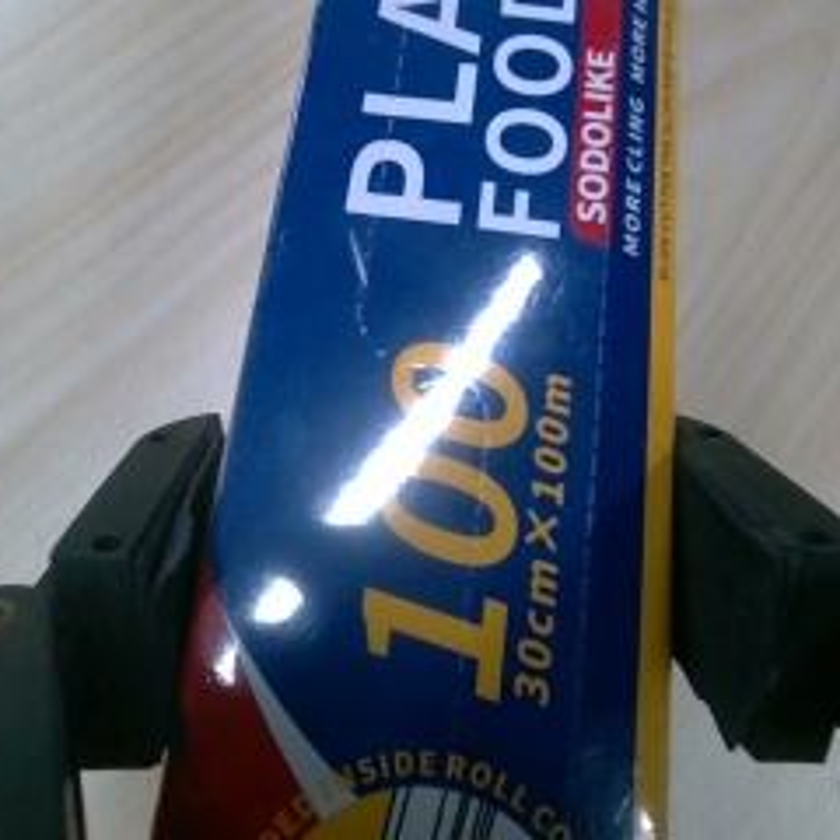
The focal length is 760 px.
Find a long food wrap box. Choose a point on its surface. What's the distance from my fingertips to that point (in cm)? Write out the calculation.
Where the fingertips would meet: at (422, 463), depth ≈ 11.2 cm
Long food wrap box: at (421, 694), depth ≈ 7.6 cm
Forward = object depth - fingertip depth = 7.6 - 11.2 = -3.6 cm
Right of the fingertips ≈ -0.4 cm
Down from the fingertips ≈ 2.1 cm
Straight-line distance = sqrt(forward^2 + right^2 + down^2) = sqrt((-3.6)^2 + (-0.4)^2 + 2.1^2) = 4.2 cm
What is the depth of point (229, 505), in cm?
8.5
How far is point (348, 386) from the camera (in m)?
0.09
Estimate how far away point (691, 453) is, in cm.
8.5
